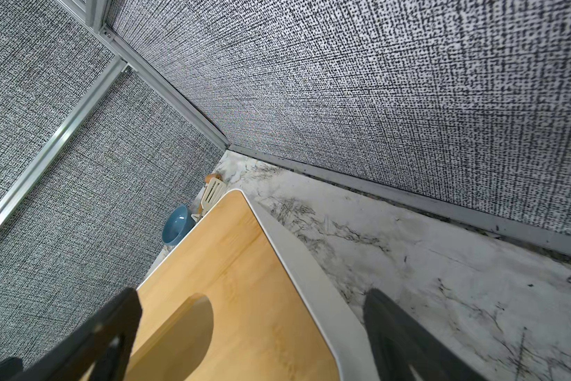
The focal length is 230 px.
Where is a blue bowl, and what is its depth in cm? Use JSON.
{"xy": [178, 225], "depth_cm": 73.4}
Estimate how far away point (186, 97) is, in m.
0.723
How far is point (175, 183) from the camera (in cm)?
80.7
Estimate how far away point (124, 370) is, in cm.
8.6
